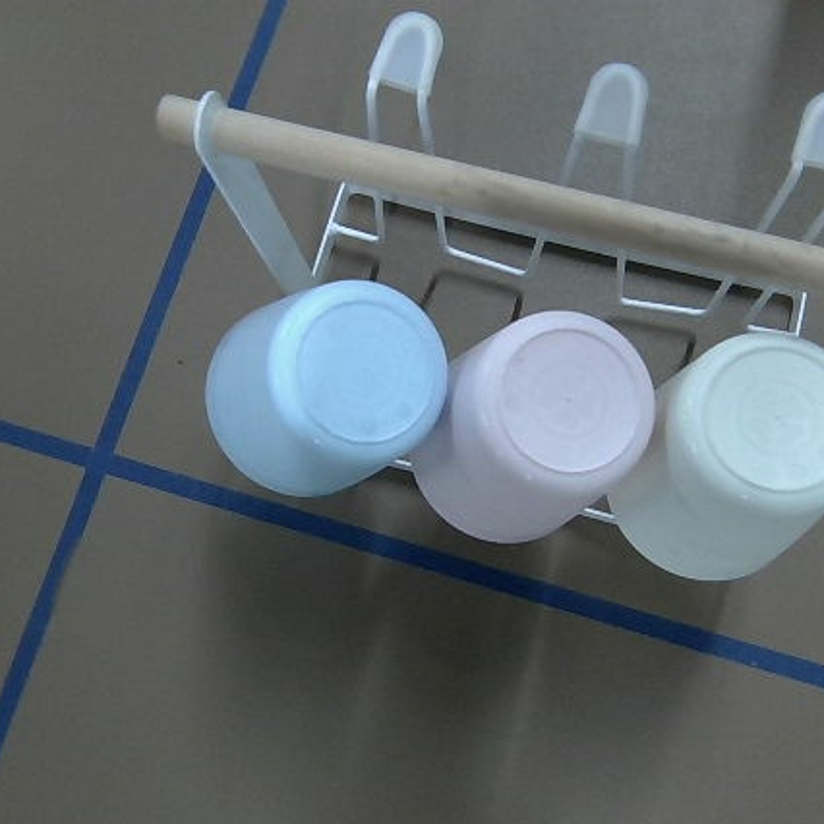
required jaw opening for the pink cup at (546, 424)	2 in
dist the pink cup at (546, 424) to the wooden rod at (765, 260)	3 in
